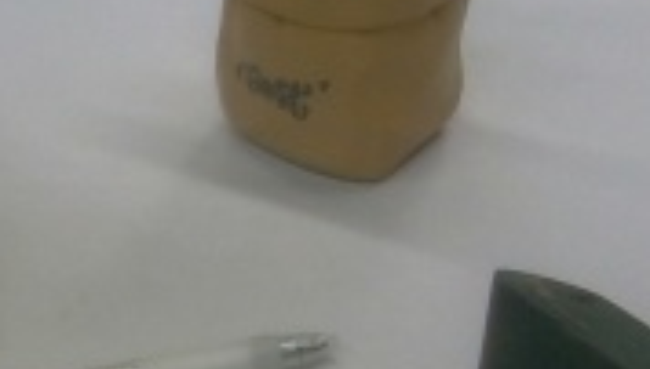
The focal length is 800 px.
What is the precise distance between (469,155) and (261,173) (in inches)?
2.85

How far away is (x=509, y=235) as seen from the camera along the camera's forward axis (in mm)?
265

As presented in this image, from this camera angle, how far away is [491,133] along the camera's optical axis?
0.31 meters

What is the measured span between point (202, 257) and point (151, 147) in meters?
0.07

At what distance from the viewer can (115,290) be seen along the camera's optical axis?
243 millimetres

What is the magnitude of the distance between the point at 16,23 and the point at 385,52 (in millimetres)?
225

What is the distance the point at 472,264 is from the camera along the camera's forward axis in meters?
0.26

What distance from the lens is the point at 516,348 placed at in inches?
3.77

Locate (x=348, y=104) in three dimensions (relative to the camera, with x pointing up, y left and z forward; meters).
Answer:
(0.025, -0.006, 0.263)

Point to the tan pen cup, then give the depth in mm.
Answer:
[352, 45], 251 mm

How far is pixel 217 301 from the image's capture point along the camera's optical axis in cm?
24.1

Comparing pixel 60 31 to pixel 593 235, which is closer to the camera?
pixel 593 235

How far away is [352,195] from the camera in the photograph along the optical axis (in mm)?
281

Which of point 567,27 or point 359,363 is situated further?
point 567,27

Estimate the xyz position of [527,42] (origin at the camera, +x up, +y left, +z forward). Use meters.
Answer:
(0.057, -0.080, 0.359)

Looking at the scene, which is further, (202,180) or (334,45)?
(202,180)

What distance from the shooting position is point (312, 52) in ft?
0.84

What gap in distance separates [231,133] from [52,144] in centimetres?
7.2
